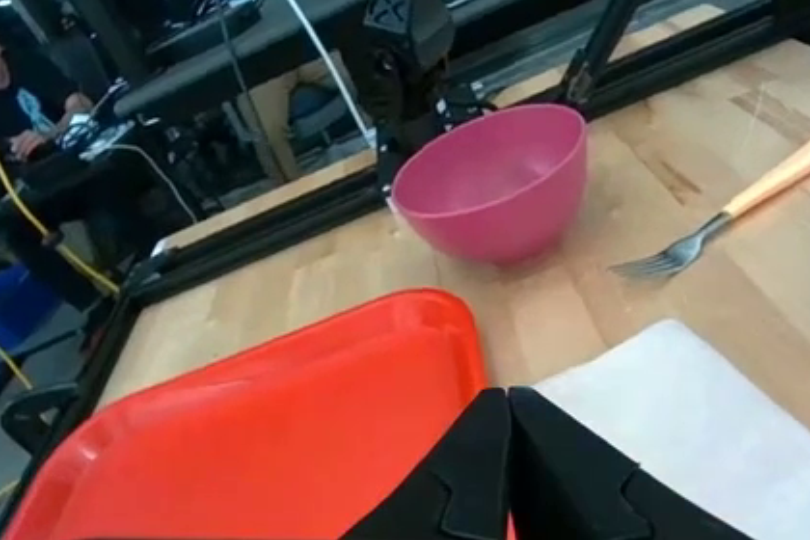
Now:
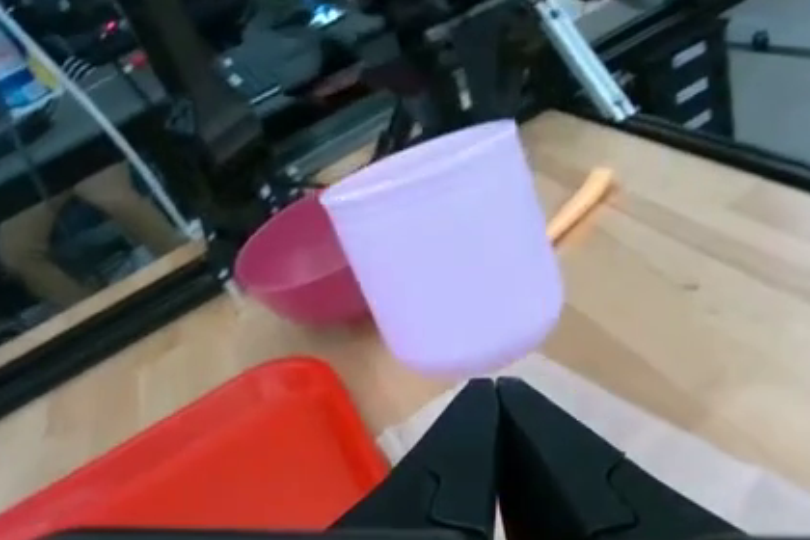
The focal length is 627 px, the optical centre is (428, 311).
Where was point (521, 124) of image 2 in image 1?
[744, 57]
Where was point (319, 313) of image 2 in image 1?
[466, 248]
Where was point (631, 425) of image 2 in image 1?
[799, 456]
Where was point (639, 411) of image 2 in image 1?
out of view
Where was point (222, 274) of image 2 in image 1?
[385, 189]
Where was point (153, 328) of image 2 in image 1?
[315, 233]
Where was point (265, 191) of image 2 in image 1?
[440, 106]
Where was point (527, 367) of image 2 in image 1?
[684, 354]
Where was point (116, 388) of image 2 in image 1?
[273, 286]
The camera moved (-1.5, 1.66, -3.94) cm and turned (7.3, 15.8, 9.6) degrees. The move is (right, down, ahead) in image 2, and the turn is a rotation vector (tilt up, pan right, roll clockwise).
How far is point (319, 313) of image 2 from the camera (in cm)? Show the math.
In image 1: (466, 248)
Lens distortion: small
Corrected for the turn = (466, 248) rotated by (-7.3, -15.8, -9.6) degrees = (287, 337)
Disparity in x = 287 − 319 = -32 px
Pixels from centre = 287 − 428 = -141 px
Depth = (focal length × move right − pixels from centre × move ahead) / disparity = (627 × (-1.5) − (-141) × (-3.94)) / (-32) = (-940.5 − 555.54) / (-32) = -1496.04 / (-32) = 46.8 cm
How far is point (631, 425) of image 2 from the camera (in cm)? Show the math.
In image 1: (799, 456)
Lens distortion: small
Corrected for the turn = (799, 456) rotated by (-7.3, -15.8, -9.6) degrees = (624, 475)
Disparity in y = 475 − 425 = 50 px
Pixels from centre = 475 − 311 = 164 px
Depth = (focal length × move down − pixels from centre × move ahead) / disparity = (627 × 1.66 − 164 × (-3.94)) / 50 = (1040.82 − (-646.16)) / 50 = 1686.98 / 50 = 33.7 cm
